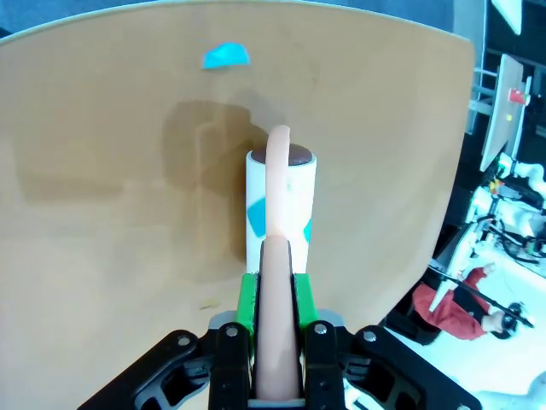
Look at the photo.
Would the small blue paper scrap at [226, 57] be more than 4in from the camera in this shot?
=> Yes.
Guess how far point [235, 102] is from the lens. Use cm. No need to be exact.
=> Along the camera's viewing axis, point [235, 102] is 18cm out.
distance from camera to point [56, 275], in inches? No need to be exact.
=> From the lens, point [56, 275] is about 6in away.
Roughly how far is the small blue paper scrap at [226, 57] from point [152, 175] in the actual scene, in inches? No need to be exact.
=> The vector from the small blue paper scrap at [226, 57] to point [152, 175] has a length of 3in.
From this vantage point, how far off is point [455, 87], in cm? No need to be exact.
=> The range from the camera to point [455, 87] is 44cm.
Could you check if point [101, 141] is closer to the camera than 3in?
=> No.
